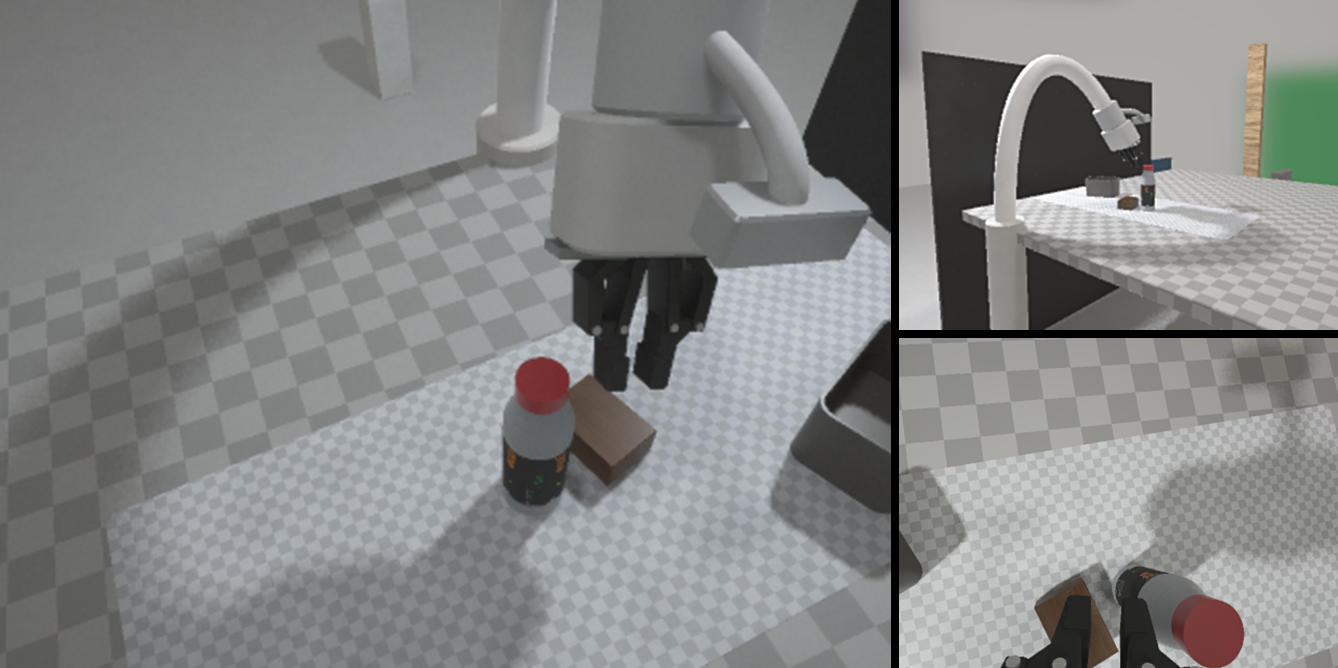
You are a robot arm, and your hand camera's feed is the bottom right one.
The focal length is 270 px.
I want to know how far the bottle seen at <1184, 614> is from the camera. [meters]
roughly 0.123 meters

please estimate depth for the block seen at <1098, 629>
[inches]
roughly 8.2 inches

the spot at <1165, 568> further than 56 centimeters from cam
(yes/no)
no

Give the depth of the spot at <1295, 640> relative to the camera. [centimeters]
roughly 27.5 centimeters

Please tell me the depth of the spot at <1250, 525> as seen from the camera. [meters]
roughly 0.284 meters

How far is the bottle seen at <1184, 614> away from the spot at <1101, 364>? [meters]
roughly 0.249 meters

